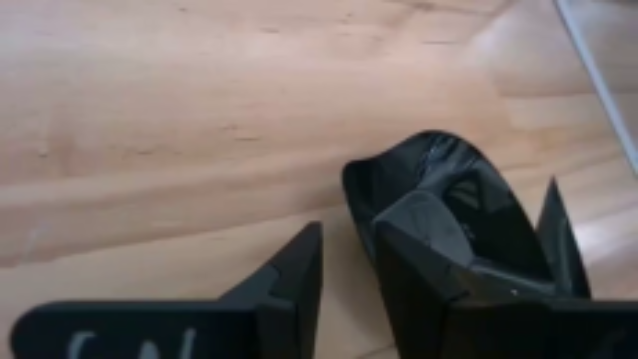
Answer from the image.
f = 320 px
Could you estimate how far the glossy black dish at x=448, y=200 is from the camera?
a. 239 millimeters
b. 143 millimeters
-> b.
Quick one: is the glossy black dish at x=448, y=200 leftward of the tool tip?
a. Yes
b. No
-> b.
